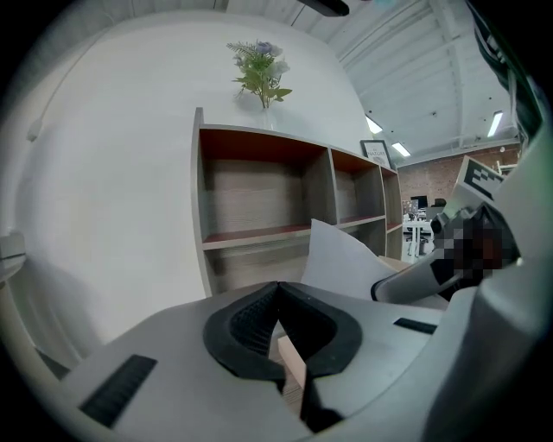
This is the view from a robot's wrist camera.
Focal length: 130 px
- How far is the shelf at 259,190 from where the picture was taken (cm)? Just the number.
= 37.9
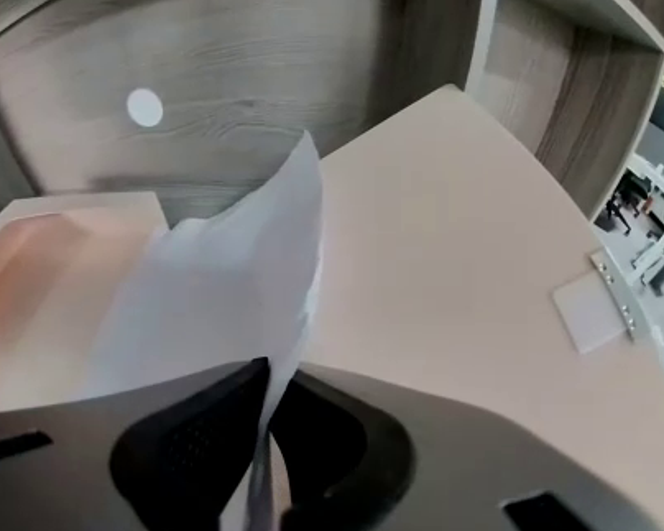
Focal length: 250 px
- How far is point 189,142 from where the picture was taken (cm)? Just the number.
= 25.4
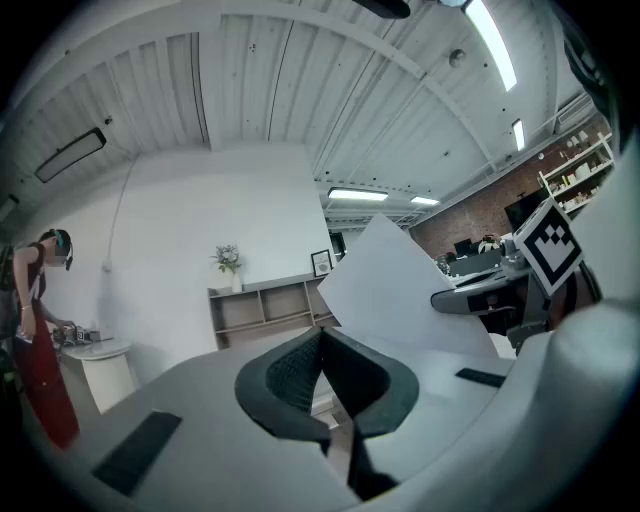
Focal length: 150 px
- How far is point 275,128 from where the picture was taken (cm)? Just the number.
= 142.7
